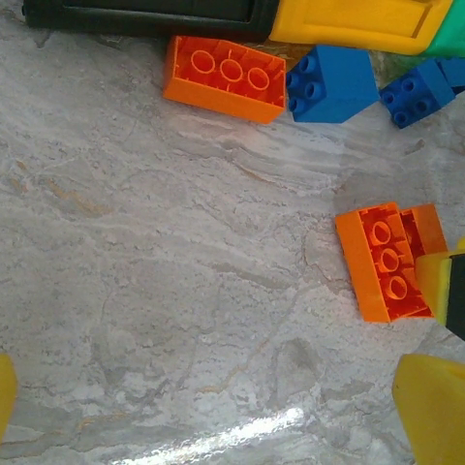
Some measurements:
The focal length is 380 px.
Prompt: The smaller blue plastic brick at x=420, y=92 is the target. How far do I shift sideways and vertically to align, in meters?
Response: Right: 0.138 metres and up: 0.049 metres.

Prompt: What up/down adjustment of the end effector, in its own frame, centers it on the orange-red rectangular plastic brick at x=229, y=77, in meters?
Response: Up: 0.059 metres.

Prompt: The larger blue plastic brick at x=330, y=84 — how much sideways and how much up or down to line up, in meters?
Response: Right: 0.070 metres and up: 0.056 metres.

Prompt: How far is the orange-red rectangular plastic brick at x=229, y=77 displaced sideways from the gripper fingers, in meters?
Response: Right: 0.013 metres.

